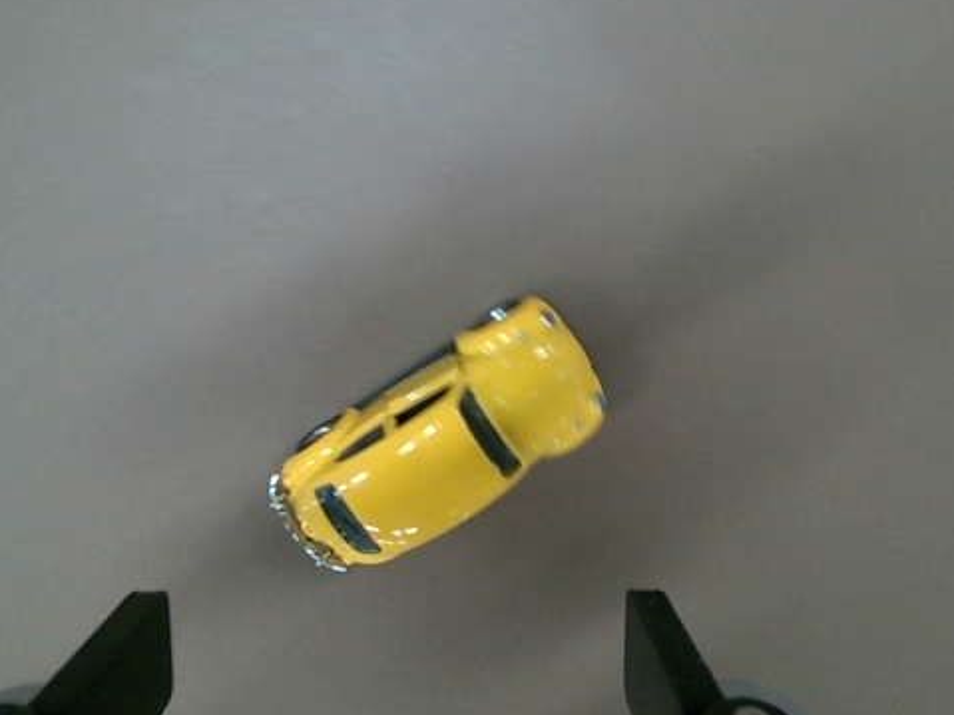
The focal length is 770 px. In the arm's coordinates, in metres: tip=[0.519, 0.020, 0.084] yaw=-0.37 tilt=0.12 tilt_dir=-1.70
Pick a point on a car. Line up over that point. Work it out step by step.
Car: at (439, 433)
Spot straight below the gripper: (406, 483)
Gap right in the image ≈ 0.010 m
Gap up in the image ≈ 0.015 m
Image right, in the arm's axes = (cos(yaw), sin(yaw)) = (cos(-0.37), sin(-0.37)) = (0.932, -0.362)
Image up, in the arm's axes = (-sin(yaw), cos(yaw)) = (0.362, 0.932)
Move = gap right · image right + gap up · image up = 0.010 · (0.932, -0.362) + 0.015 · (0.362, 0.932) = (0.015, 0.010) m
New position = tip + move = (0.519, 0.020) + (0.015, 0.010) = (0.534, 0.030) m
Length of the move = √(0.015² + 0.010²) = 0.018 m
Already lined up (within 0.02 m)? 0.018 < 0.02, so yes
